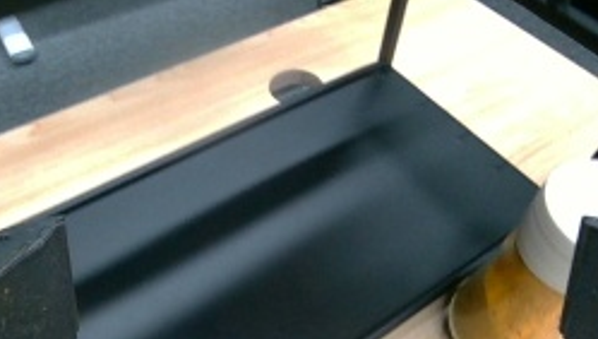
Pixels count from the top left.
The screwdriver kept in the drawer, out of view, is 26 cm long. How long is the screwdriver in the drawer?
The screwdriver in the drawer is 26 cm long.
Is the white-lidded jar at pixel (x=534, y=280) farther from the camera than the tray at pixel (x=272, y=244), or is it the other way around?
tray
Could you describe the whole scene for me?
A black, flat-bottomed shelf or tray with a thin upright post at its far corner sits on a light wooden tabletop. A container with a white lid and amber contents stands at the lower right, and there is a round opening or cover in the wood behind the tray. Dark gripper fingers show at the left and right edges, and a grey floor is visible beyond the table.
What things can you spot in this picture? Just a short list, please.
Black tray-like shelf, upright post, wooden tabletop, lidded jar, gripper fingers
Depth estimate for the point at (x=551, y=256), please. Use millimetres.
233
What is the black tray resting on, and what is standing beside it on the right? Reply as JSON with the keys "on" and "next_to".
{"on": "wooden tabletop", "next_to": "jar"}
